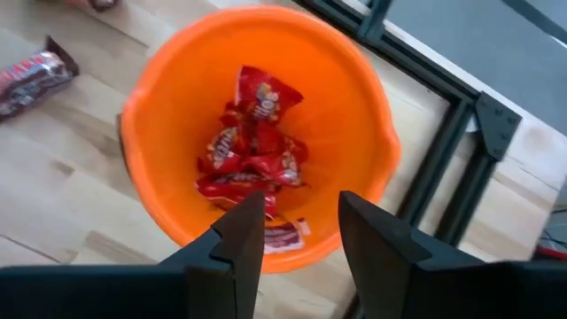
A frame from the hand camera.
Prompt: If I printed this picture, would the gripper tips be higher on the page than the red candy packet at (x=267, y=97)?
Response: no

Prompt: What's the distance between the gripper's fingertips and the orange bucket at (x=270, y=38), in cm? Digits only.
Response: 13.8

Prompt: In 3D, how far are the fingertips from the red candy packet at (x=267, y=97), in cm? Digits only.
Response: 16.5

